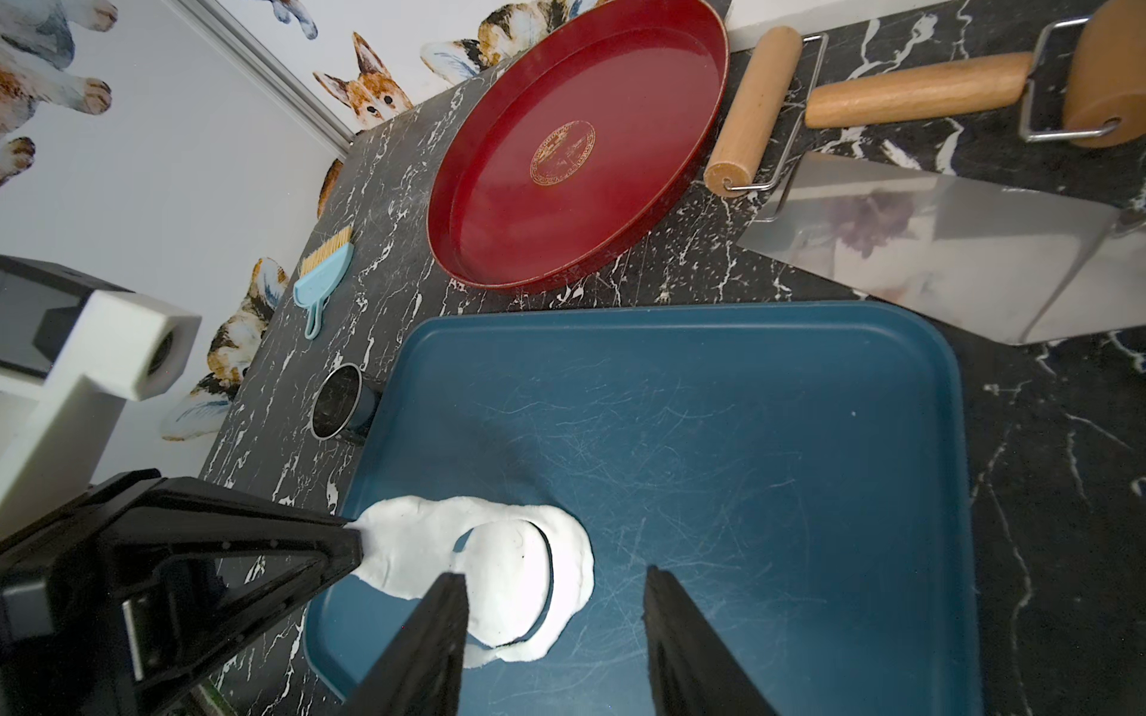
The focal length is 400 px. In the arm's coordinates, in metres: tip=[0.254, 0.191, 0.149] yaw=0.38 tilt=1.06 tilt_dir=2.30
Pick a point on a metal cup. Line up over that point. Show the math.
Metal cup: pixel (348, 398)
Spot straight below the gripper: (693, 595)
Error right in the picture ~ -0.295 m
Error up in the picture ~ 0.149 m
Picture right, in the arm's axes = (cos(yaw), sin(yaw)) = (cos(0.38), sin(0.38)) = (0.929, 0.371)
Picture up, in the arm's axes = (-sin(yaw), cos(yaw)) = (-0.371, 0.929)
Move = error right * picture right + error up * picture up = -0.295 * (0.929, 0.371) + 0.149 * (-0.371, 0.929) = (-0.329, 0.029) m
New position = tip + move = (0.254, 0.191) + (-0.329, 0.029) = (-0.075, 0.220) m
Length of the move = sqrt((-0.329)**2 + 0.029**2) = 0.330 m
Lined up to begin with (within 0.02 m)? 0.330 >= 0.02, so no
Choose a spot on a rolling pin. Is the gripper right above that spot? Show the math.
Rolling pin: pixel (969, 85)
Spot straight below the gripper: (693, 595)
Error right in the picture ~ 0.171 m
Error up in the picture ~ 0.209 m
Picture right, in the arm's axes = (cos(yaw), sin(yaw)) = (cos(0.38), sin(0.38)) = (0.929, 0.371)
Picture up, in the arm's axes = (-sin(yaw), cos(yaw)) = (-0.371, 0.929)
Move = error right * picture right + error up * picture up = 0.171 * (0.929, 0.371) + 0.209 * (-0.371, 0.929) = (0.081, 0.258) m
New position = tip + move = (0.254, 0.191) + (0.081, 0.258) = (0.335, 0.449) m
Length of the move = sqrt(0.081**2 + 0.258**2) = 0.270 m
Lined up (within 0.02 m)? 0.270 >= 0.02, so no
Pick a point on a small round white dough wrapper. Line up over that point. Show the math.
Small round white dough wrapper: pixel (503, 560)
Spot straight below the gripper: (693, 595)
Error right in the picture ~ -0.106 m
Error up in the picture ~ 0.015 m
Picture right, in the arm's axes = (cos(yaw), sin(yaw)) = (cos(0.38), sin(0.38)) = (0.929, 0.371)
Picture up, in the arm's axes = (-sin(yaw), cos(yaw)) = (-0.371, 0.929)
Move = error right * picture right + error up * picture up = -0.106 * (0.929, 0.371) + 0.015 * (-0.371, 0.929) = (-0.104, -0.025) m
New position = tip + move = (0.254, 0.191) + (-0.104, -0.025) = (0.150, 0.166) m
Length of the move = sqrt((-0.104)**2 + (-0.025)**2) = 0.107 m
Lined up to begin with (within 0.02 m)? 0.107 >= 0.02, so no
